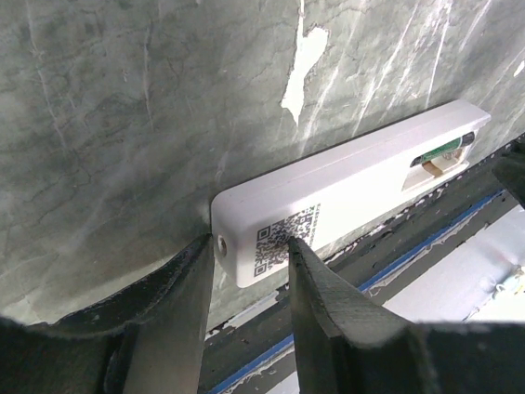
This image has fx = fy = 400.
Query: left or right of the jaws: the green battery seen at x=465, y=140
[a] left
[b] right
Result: b
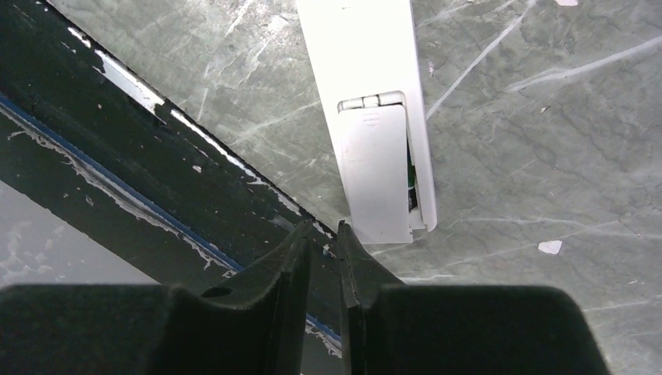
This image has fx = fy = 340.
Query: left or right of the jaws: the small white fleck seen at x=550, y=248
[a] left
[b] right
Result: b
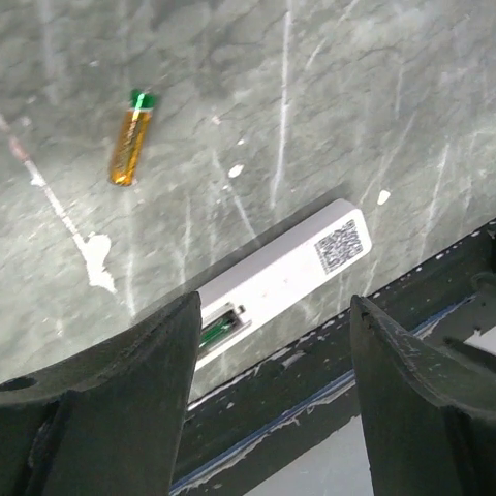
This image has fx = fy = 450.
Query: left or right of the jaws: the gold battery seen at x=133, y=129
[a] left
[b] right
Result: a
